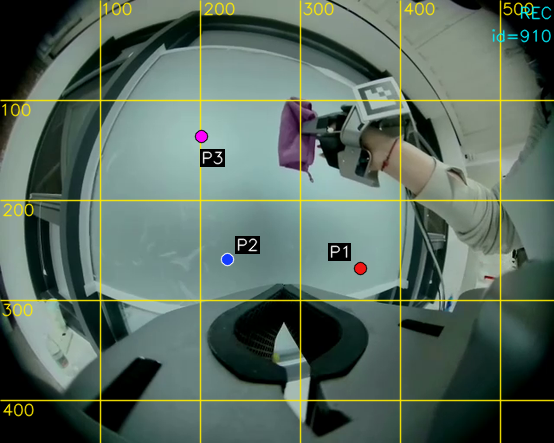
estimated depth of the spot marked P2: 379 mm
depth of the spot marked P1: 517 mm
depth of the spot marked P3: 350 mm
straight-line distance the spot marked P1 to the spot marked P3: 811 mm
